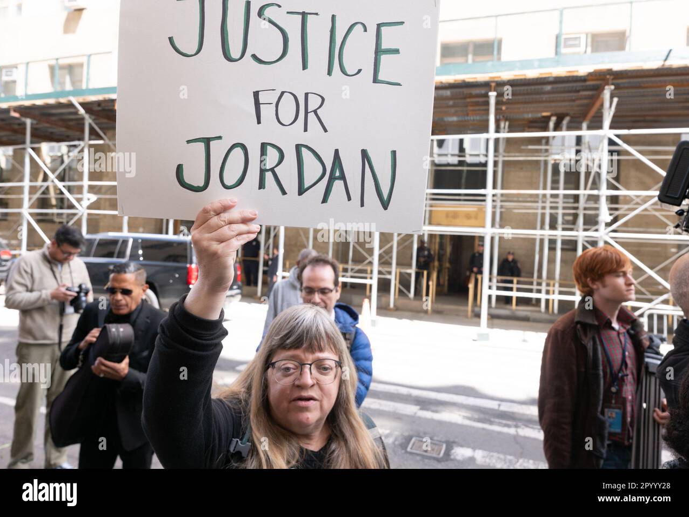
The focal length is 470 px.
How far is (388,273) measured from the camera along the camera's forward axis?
1506 centimetres

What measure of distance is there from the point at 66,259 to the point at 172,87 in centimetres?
296

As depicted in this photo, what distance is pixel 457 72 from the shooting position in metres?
8.79

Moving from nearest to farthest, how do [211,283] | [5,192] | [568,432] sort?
[211,283] < [568,432] < [5,192]

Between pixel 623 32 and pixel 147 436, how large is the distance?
14.7 m

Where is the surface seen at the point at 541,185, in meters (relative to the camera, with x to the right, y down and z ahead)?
(5.08, -1.88, 12.11)

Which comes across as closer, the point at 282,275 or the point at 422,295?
the point at 282,275

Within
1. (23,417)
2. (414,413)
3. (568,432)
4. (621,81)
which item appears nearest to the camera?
(568,432)

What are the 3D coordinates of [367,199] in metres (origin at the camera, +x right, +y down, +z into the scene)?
(0.06, -0.16, 1.30)

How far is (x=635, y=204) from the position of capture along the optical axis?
11713mm

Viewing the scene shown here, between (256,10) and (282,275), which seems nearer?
(256,10)

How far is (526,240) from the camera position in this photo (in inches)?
532

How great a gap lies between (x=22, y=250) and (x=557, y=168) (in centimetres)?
1516

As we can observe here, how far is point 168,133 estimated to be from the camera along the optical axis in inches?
48.9

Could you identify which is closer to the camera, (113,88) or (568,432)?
(568,432)

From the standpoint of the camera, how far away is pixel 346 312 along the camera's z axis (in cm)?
289

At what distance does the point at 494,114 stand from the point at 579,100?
1629mm

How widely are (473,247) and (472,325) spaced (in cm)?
613

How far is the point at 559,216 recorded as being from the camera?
34.8 ft

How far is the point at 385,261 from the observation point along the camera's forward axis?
14776 millimetres

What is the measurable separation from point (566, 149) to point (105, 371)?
11.7 metres

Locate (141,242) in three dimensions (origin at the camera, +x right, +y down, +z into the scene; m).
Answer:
(-4.08, -0.33, 9.49)

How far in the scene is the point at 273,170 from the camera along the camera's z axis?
127cm
